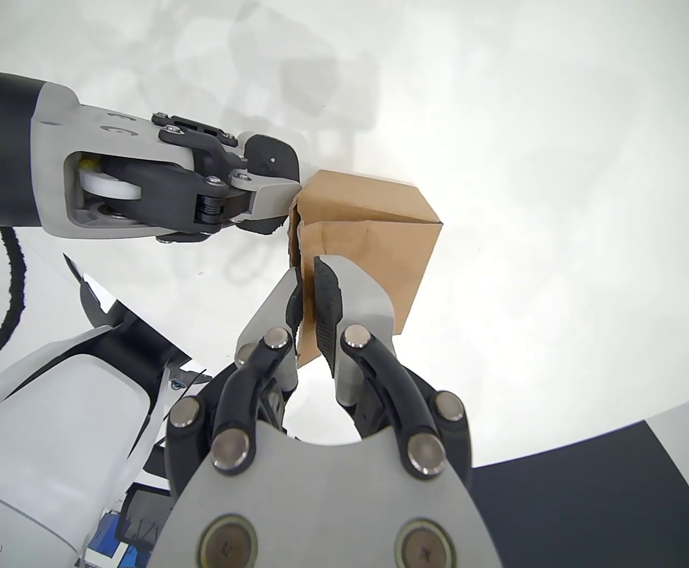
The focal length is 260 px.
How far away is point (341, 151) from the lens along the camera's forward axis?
19.9cm

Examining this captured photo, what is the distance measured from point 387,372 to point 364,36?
0.20 metres

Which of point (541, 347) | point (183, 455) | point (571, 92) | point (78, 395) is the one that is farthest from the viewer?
point (78, 395)

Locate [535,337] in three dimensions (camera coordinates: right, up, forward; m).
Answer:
(0.212, -0.068, 0.254)

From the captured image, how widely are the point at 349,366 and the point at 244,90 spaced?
207 mm

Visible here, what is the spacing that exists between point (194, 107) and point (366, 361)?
0.23m

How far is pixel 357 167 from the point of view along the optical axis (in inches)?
8.01

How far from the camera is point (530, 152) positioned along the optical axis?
17.7 centimetres

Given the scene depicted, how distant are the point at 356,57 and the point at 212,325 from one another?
0.31m

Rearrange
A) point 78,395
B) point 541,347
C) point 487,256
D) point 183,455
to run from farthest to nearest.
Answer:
point 78,395 → point 541,347 → point 487,256 → point 183,455

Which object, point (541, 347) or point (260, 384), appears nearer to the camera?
point (260, 384)

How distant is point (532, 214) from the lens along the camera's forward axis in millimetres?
198

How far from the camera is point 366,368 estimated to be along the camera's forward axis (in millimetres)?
76

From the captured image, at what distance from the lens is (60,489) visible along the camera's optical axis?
0.856ft

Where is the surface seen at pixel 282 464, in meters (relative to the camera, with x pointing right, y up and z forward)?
(-0.012, -0.050, 0.065)

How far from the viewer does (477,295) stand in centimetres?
24.2

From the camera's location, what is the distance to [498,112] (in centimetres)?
16.8

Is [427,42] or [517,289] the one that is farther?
[517,289]

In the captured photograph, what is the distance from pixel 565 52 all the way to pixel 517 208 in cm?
10.5

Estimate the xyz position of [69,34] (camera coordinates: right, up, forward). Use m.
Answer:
(-0.202, 0.185, 0.175)

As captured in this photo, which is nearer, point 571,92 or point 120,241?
point 571,92

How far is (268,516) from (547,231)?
0.26m

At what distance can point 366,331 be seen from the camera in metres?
0.08
